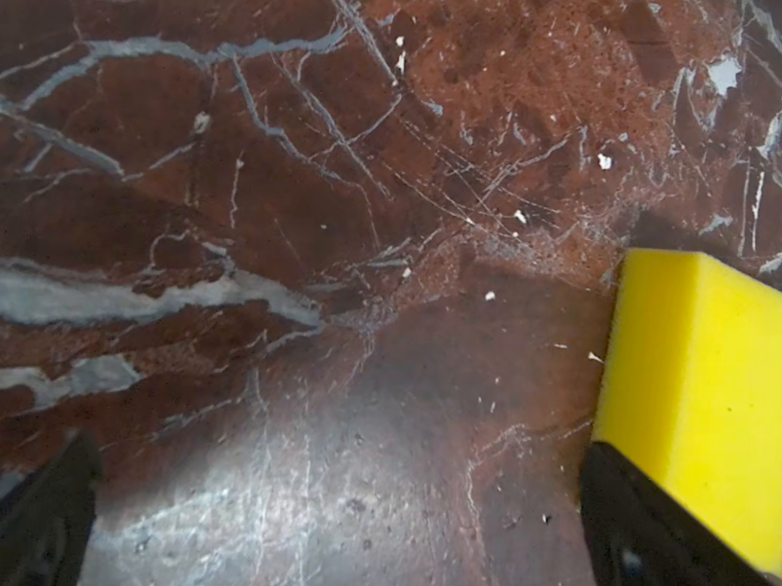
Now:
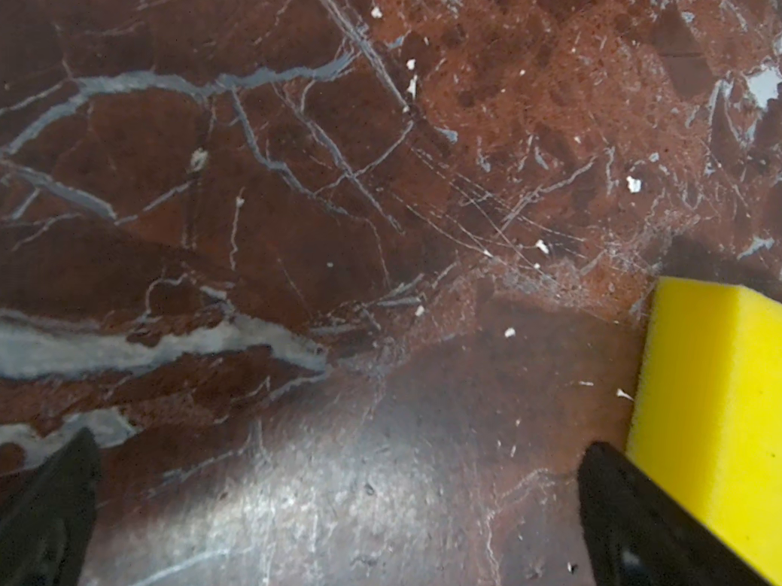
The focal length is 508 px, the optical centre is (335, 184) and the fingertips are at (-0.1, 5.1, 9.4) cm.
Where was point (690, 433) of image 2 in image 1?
[655, 392]
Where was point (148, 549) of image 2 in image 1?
[150, 490]
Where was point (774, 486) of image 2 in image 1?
[730, 438]
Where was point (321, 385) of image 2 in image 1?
[314, 339]
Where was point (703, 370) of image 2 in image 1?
[666, 331]
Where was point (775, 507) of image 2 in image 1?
[730, 458]
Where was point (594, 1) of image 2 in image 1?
out of view
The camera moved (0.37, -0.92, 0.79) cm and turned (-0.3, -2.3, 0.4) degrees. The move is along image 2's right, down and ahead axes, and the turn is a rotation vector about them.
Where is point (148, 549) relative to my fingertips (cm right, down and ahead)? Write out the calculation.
Match in image 1: (150, 490)
Lens distortion: small
Without the rotation = (150, 490) rotated by (0.3, 2.3, -0.4) degrees = (175, 483)
Disparity in y = 483 - 549 = -66 px
Pixels from centre = 483 - 184 = 299 px
Depth = (focal length · move down - pixels from centre · move ahead) / disparity = (508 · (-0.92) - 299 · 0.79) / (-66) = (-467.36 - 236.21) / (-66) = -703.57 / (-66) = 10.7 cm
Right of the camera ≈ -4.0 cm
Down from the camera ≈ 7.2 cm
Offset = (right, down, depth) - fingertips = (-4.0, 7.2, 10.7) - (-0.1, 5.1, 9.4) = (-3.9, 2.1, 1.3) cm
Between the fingers? no
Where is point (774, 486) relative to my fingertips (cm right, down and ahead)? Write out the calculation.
Match in image 1: (730, 438)
Lens distortion: small
Without the rotation = (730, 438) rotated by (0.3, 2.3, -0.4) degrees = (765, 440)
Disparity in y = 440 - 486 = -46 px
Pixels from centre = 440 - 184 = 256 px
Depth = (focal length · move down - pixels from centre · move ahead) / disparity = (508 · (-0.92) - 256 · 0.79) / (-46) = (-467.36 - 202.24) / (-46) = -669.6 / (-46) = 14.6 cm
Right of the camera ≈ 12.7 cm
Down from the camera ≈ 8.2 cm
Offset = (right, down, depth) - fingertips = (12.7, 8.2, 14.6) - (-0.1, 5.1, 9.4) = (12.8, 3.1, 5.2) cm
Between the fingers? no
